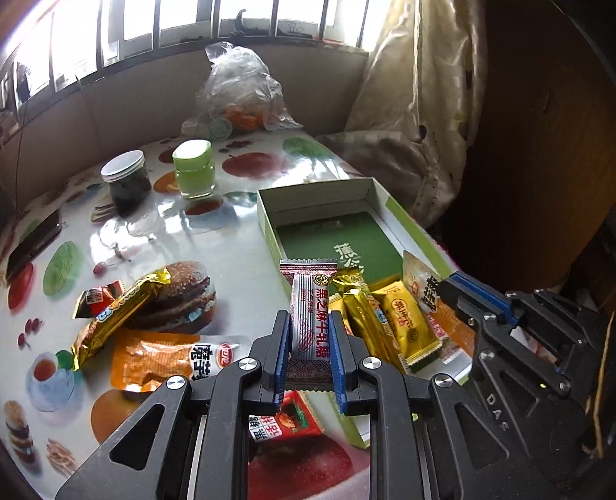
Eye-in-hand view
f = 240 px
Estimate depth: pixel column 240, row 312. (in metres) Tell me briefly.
Pixel column 240, row 312 has a depth from the camera of 0.191 m.
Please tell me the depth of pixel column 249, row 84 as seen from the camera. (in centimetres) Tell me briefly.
From the lens, pixel column 249, row 84 is about 33.0 cm away.
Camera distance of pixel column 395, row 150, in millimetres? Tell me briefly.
Seen from the camera, pixel column 395, row 150 lies at a depth of 539 mm.
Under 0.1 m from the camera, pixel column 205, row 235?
No.
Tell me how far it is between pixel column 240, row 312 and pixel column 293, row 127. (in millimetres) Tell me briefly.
The 3D distance between pixel column 240, row 312 and pixel column 293, row 127 comes to 365 mm.
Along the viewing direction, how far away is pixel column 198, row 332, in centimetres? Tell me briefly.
Measured from the camera, pixel column 198, row 332 is 17.3 cm away.
